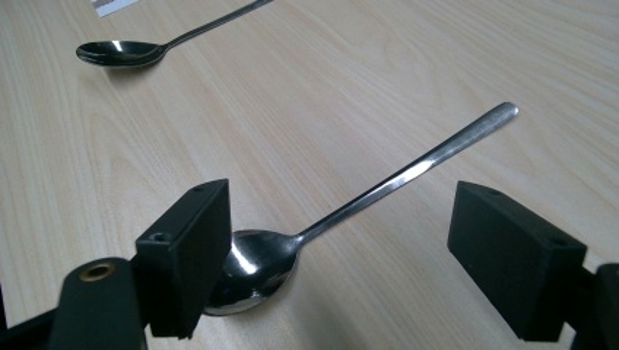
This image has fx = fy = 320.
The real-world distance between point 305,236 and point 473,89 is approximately 126 millimetres.
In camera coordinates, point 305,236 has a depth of 147 millimetres.
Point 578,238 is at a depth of 135 millimetres.
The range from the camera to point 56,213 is 167 millimetres.
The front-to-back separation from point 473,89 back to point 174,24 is 57 millimetres.
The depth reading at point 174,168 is 173 millimetres.
